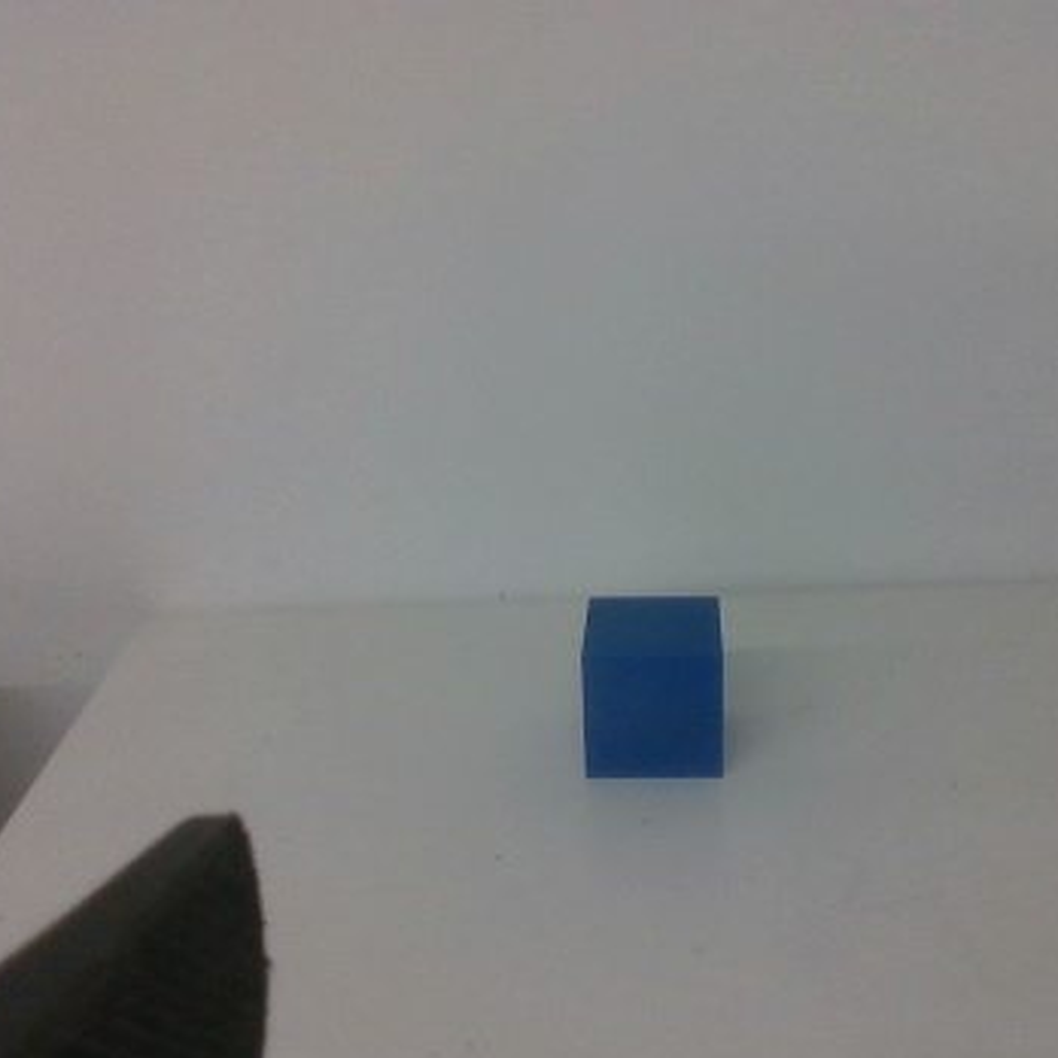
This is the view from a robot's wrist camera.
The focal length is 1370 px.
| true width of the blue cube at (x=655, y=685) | 4.8 cm. |
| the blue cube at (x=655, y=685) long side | 7.0 cm. |
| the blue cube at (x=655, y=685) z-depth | 48.7 cm. |
